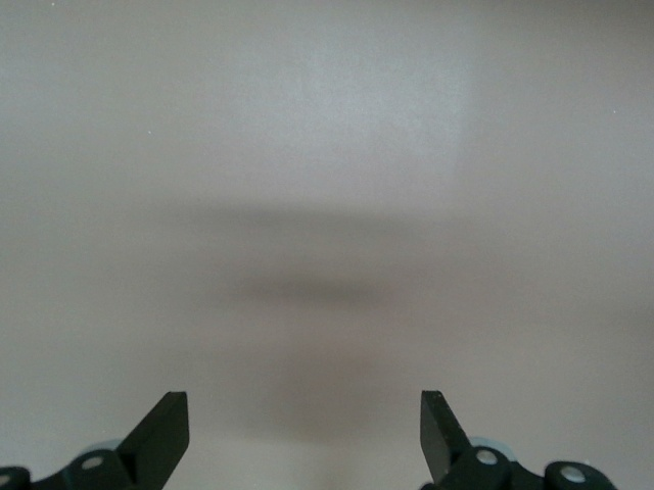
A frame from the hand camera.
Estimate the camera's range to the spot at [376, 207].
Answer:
Approx. 50.2 centimeters
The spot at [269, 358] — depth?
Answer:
Approx. 55.6 centimeters
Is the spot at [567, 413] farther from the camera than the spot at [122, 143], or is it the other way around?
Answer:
The spot at [567, 413]
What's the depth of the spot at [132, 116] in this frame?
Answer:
Approx. 47.8 centimeters
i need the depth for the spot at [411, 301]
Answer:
Approx. 53.2 centimeters
